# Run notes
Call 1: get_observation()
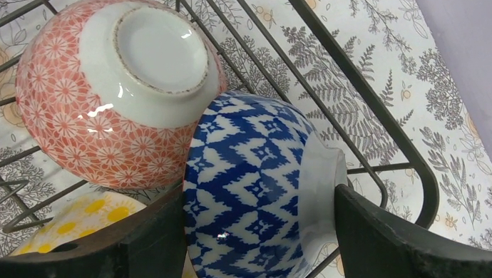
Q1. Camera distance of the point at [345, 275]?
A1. 11.7cm

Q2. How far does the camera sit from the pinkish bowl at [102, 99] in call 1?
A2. 14.3cm

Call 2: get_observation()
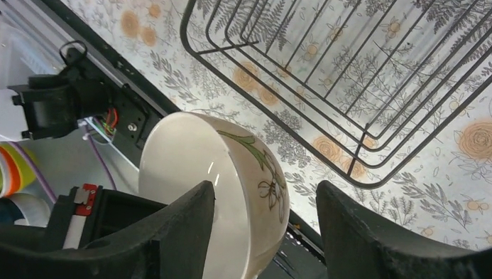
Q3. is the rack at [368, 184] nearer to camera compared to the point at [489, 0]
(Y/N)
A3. N

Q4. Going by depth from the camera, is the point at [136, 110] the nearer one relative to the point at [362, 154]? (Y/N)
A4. N

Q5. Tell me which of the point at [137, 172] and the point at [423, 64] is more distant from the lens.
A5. the point at [137, 172]

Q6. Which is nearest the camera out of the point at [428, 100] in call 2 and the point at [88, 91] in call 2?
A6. the point at [428, 100] in call 2

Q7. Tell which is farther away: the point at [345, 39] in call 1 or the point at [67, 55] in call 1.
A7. the point at [345, 39] in call 1

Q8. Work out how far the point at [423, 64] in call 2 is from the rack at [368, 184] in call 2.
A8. 15.7cm

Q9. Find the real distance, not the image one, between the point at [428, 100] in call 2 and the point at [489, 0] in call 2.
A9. 10.6cm

